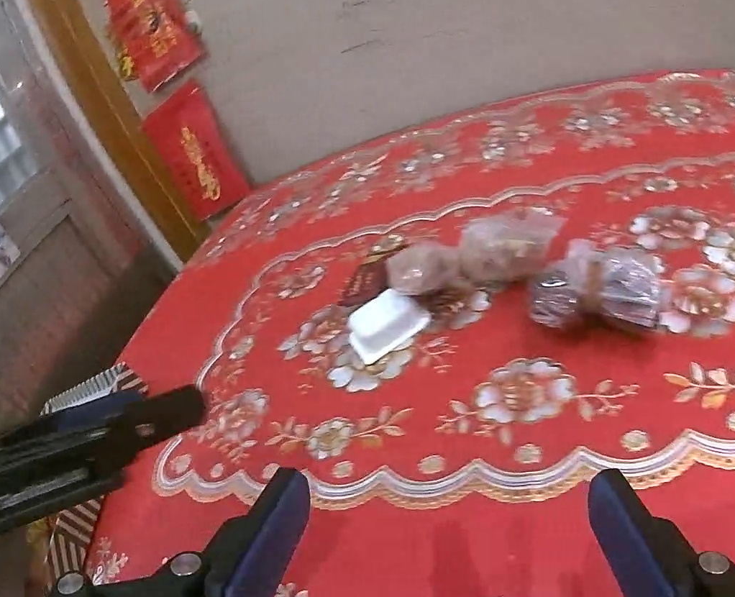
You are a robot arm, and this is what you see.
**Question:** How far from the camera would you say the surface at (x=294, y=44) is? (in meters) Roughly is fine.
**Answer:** 0.63m

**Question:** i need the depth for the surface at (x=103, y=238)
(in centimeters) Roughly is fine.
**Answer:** 75cm

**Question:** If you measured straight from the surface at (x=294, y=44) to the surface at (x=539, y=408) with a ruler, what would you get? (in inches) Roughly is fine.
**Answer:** 27in

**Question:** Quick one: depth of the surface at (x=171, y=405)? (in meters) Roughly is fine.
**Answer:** 0.17m

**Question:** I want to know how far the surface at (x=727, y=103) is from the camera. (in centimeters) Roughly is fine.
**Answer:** 35cm

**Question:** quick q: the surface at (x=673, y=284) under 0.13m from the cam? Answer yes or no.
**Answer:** no

